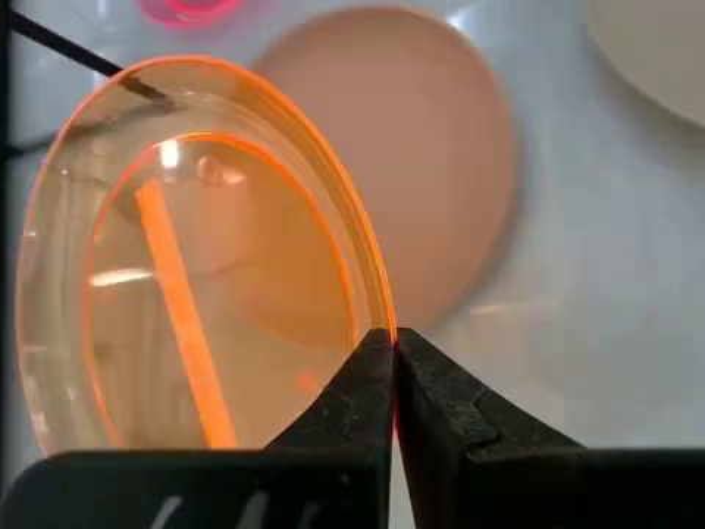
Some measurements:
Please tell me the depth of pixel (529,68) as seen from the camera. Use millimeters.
~249 millimeters
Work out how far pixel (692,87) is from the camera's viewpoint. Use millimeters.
~196 millimeters
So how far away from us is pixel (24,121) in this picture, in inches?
~17.1 inches
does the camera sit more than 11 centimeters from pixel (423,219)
Yes
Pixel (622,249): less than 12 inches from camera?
Yes
